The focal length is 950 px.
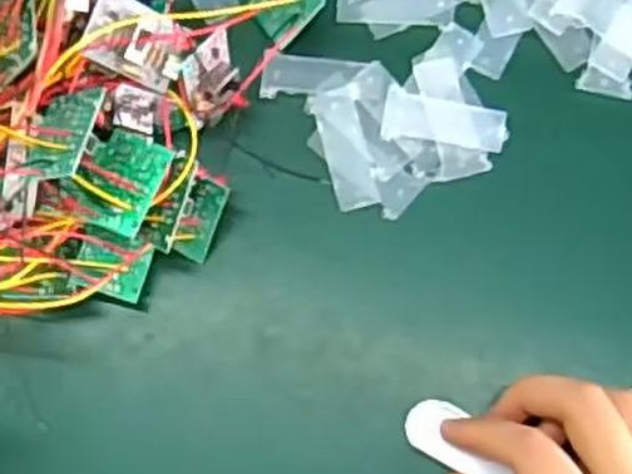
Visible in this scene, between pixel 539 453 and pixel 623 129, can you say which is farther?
pixel 623 129

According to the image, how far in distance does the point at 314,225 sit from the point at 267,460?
0.092m

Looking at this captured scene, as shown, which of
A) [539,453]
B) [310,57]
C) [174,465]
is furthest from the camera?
[310,57]

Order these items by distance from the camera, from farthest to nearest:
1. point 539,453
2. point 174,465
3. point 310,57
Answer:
point 310,57 > point 174,465 > point 539,453

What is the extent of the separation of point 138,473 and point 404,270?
0.414ft

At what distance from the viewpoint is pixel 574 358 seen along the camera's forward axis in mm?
359

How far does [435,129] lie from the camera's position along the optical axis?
0.378m

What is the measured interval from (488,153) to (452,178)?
0.057 feet

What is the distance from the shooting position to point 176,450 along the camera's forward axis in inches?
14.04

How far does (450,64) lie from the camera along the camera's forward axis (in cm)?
38.4

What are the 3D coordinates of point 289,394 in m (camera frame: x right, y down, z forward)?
(-0.010, 0.059, 0.360)

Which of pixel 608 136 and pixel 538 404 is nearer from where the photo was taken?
pixel 538 404

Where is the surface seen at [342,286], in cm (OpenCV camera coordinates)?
(1.1, 1.9, 37.1)

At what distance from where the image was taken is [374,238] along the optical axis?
0.374 meters

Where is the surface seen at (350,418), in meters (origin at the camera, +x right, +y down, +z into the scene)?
(0.013, 0.068, 0.356)

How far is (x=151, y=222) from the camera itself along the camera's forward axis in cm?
35.5

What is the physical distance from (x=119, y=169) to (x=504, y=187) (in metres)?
0.148

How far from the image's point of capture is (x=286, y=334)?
367 mm

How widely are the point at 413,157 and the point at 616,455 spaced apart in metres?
0.138

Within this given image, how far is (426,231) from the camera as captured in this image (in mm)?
374

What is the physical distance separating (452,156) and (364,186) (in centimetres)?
3.7

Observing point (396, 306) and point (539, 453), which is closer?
point (539, 453)

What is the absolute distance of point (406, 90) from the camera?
1.244 feet
